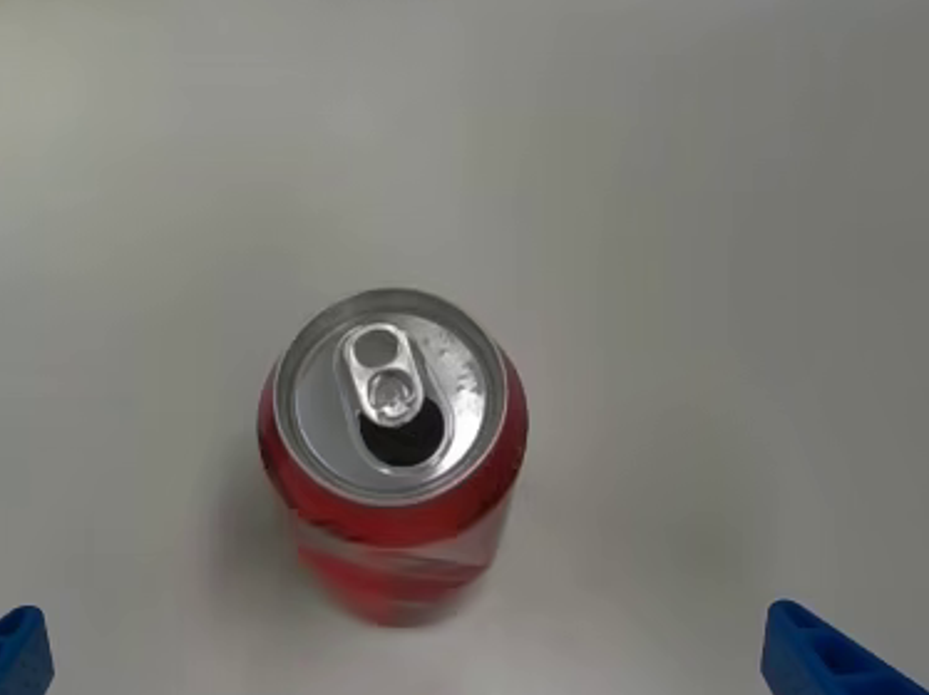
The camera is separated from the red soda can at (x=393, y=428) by 23 centimeters.
